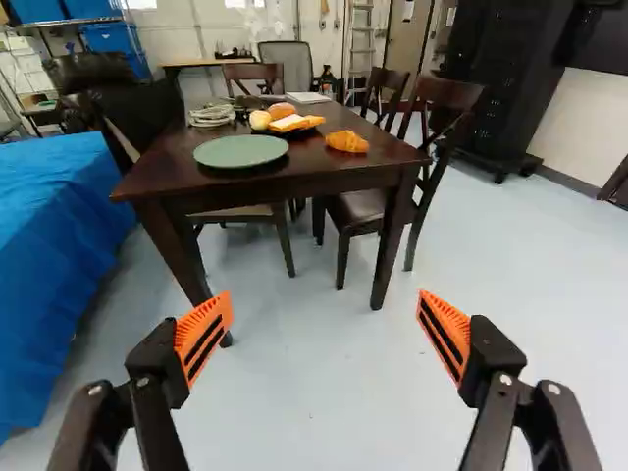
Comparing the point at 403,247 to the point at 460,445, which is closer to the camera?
the point at 460,445

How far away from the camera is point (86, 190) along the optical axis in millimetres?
1041

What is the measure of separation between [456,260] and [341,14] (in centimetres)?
442.1

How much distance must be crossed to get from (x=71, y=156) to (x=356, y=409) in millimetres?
1770

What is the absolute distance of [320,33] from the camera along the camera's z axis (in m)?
3.712

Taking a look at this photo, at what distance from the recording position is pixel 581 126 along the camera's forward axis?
1860 millimetres

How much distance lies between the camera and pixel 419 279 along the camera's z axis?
1225 mm

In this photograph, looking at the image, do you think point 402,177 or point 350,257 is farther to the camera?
point 350,257

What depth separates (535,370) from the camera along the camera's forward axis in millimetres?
877

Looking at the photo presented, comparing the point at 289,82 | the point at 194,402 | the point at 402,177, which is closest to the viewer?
the point at 402,177

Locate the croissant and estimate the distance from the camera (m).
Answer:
(347, 140), 0.671 m

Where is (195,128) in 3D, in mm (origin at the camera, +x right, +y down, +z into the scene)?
(-472, -433, 862)

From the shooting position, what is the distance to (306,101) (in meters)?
1.204

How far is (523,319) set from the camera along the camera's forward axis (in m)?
1.045

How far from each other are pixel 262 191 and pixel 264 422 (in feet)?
2.351

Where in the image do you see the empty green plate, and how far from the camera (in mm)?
[240,152], 653 mm

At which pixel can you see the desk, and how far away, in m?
(305, 160), 0.632 m

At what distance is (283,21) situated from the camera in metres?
3.202

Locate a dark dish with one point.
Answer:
(282, 132)

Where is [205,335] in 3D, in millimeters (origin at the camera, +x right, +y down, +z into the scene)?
(-72, 55, 142)

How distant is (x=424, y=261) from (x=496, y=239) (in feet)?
1.829
